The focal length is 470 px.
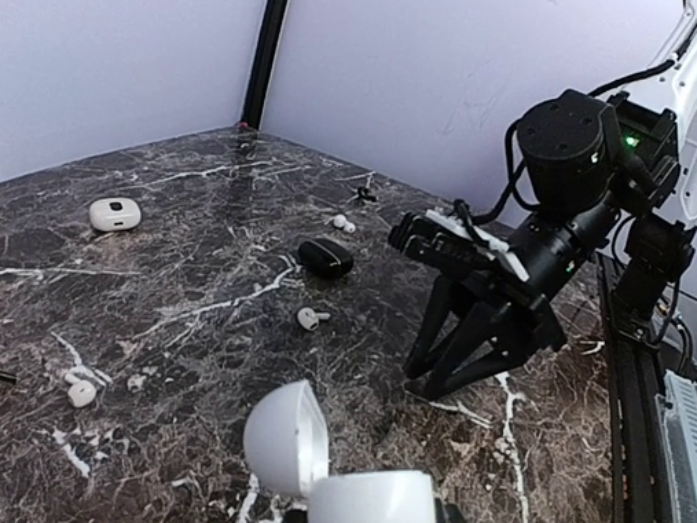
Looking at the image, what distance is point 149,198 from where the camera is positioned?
51.7cm

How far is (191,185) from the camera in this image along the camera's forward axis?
578 mm

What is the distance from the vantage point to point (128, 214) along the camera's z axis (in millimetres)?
434

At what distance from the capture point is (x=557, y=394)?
1.238ft

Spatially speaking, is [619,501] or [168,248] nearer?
[619,501]

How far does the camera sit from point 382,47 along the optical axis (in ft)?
2.655

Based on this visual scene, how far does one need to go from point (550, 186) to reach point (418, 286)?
0.229m

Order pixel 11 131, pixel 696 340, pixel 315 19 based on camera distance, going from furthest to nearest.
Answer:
pixel 315 19, pixel 696 340, pixel 11 131

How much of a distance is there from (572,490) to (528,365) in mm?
142

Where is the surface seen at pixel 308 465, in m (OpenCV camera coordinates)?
(-0.007, 0.036, 0.079)

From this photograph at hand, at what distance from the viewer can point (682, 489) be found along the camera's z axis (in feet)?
0.939

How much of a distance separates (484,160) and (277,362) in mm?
606

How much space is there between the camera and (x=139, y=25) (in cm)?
60.2

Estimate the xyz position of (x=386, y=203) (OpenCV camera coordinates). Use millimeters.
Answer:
(56, -86, 690)

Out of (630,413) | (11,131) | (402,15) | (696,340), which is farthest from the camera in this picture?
(402,15)

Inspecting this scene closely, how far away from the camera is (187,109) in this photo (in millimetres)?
787

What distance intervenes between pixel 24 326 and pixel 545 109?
0.397m

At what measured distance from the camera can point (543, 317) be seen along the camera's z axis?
28.9 cm

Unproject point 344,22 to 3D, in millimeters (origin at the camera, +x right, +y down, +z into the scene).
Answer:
(-10, -455, 823)

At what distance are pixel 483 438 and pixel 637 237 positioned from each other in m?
0.374

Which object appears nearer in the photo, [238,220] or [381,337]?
[381,337]

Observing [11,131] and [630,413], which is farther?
[11,131]

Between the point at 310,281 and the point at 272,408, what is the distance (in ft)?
1.189
